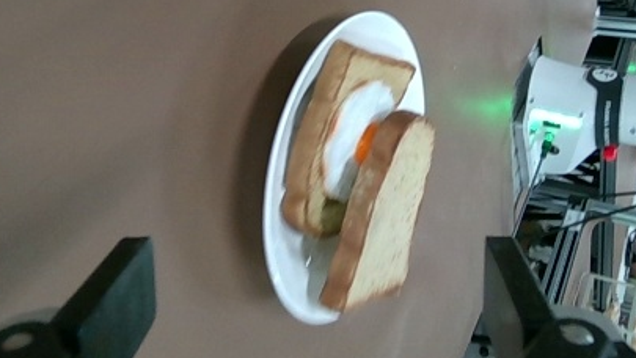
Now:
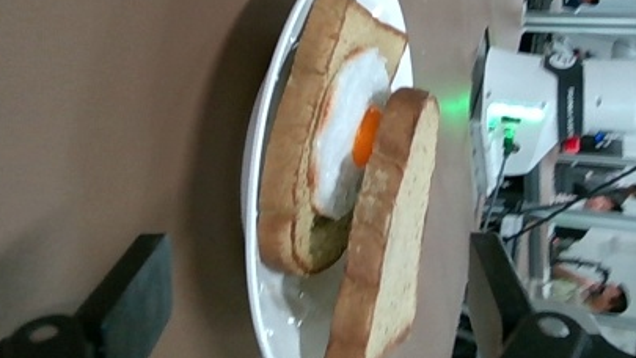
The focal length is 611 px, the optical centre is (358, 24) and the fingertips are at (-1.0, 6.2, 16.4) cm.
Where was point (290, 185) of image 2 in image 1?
[305, 176]
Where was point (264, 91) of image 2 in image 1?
[287, 113]
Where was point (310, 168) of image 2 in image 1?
[320, 165]
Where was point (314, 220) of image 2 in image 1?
[325, 201]
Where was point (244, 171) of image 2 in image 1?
[270, 165]
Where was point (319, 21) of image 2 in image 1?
[331, 65]
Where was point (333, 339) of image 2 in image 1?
[328, 282]
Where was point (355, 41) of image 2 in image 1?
[361, 77]
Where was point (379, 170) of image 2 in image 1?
[368, 170]
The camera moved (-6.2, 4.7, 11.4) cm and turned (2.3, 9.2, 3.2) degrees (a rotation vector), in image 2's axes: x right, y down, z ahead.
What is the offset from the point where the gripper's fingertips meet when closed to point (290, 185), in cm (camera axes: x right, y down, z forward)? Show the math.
Match in image 1: (305, 176)
Lens distortion: small
Without the rotation = (305, 176) rotated by (-2.3, -9.2, -3.2) degrees = (212, 212)
Parallax in x = 212 − 290 = -78 px
Pixels from centre = 212 − 358 = -146 px
Depth = (focal length × move right − pixels from centre × move ahead) / parallax = (611 × (-6.2) − (-146) × 11.4) / (-78) = (-3788.2 − (-1664.4)) / (-78) = -2123.8 / (-78) = 27.2 cm
Right of the camera = (x − centre x) × depth / focal length = (290 − 358) × 27.2 / 611 = -3.0 cm
Down from the camera = (y − centre y) × depth / focal length = (185 − 24) × 27.2 / 611 = 7.2 cm
From the fingertips = (right, down, depth) − fingertips = (-3.0, 7.2, 27.2) − (-1.0, 6.2, 16.4) = (-2.0, 1.0, 10.8) cm
Between the fingers? no
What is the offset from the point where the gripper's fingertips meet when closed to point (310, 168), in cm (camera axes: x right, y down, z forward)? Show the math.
Match in image 1: (320, 165)
Lens distortion: small
Without the rotation = (320, 165) rotated by (-2.3, -9.2, -3.2) degrees = (228, 199)
Parallax in x = 228 − 310 = -82 px
Pixels from centre = 228 − 358 = -130 px
Depth = (focal length × move right − pixels from centre × move ahead) / parallax = (611 × (-6.2) − (-130) × 11.4) / (-82) = (-3788.2 − (-1482)) / (-82) = -2306.2 / (-82) = 28.1 cm
Right of the camera = (x − centre x) × depth / focal length = (310 − 358) × 28.1 / 611 = -2.2 cm
Down from the camera = (y − centre y) × depth / focal length = (168 − 24) × 28.1 / 611 = 6.6 cm
From the fingertips = (right, down, depth) − fingertips = (-2.2, 6.6, 28.1) − (-1.0, 6.2, 16.4) = (-1.2, 0.4, 11.7) cm
Between the fingers? no
